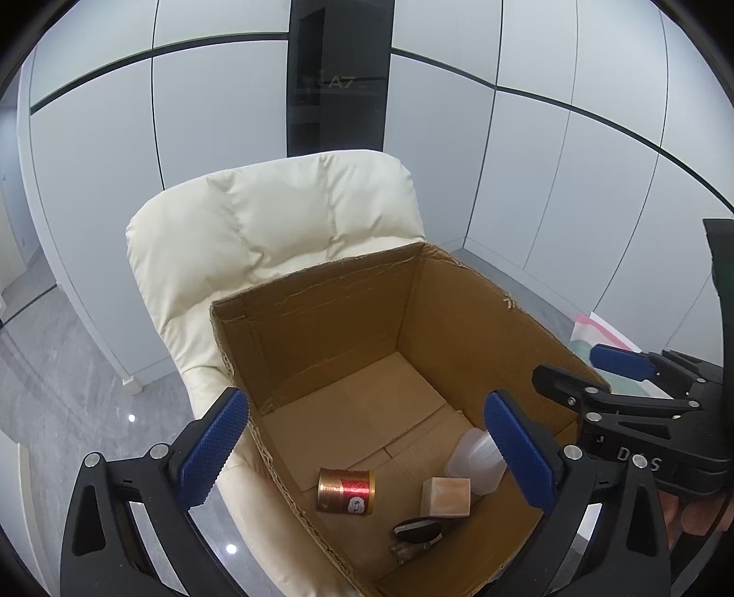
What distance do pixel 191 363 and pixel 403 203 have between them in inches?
17.23

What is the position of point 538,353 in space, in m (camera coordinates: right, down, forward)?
(0.191, 0.047, 0.266)

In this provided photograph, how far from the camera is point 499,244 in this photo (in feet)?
4.848

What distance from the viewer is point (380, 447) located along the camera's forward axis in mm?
359

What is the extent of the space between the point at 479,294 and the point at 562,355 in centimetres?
12.2

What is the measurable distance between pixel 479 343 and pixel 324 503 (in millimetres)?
267

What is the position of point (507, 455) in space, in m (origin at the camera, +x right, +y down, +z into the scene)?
(0.051, 0.052, 0.082)

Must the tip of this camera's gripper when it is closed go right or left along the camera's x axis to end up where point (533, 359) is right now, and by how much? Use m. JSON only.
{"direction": "right", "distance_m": 0.190}

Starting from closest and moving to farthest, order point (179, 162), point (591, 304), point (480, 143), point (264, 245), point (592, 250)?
point (264, 245), point (179, 162), point (592, 250), point (591, 304), point (480, 143)

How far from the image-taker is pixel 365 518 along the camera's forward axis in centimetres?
28.0

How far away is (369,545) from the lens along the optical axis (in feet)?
0.826

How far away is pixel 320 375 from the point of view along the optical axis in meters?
0.412

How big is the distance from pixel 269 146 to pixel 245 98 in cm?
17.3

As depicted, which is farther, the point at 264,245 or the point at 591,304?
the point at 591,304

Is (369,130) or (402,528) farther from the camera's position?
(369,130)

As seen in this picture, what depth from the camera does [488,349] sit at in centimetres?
32.8

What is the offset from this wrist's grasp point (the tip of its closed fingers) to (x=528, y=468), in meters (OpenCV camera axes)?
(0.052, 0.015, -0.063)

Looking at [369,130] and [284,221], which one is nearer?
[284,221]

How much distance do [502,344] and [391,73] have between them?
97.0 cm

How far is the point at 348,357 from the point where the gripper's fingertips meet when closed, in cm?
30.4

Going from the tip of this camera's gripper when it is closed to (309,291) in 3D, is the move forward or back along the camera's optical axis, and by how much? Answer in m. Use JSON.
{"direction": "forward", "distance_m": 0.176}

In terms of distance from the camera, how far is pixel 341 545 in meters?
0.249

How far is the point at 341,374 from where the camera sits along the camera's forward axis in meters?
0.437

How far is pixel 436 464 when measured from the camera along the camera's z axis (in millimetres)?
342

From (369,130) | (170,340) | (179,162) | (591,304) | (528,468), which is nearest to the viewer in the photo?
(528,468)

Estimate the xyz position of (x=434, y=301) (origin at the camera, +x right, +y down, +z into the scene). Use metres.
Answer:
(0.095, -0.012, 0.382)

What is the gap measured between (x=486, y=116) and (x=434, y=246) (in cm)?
133.0
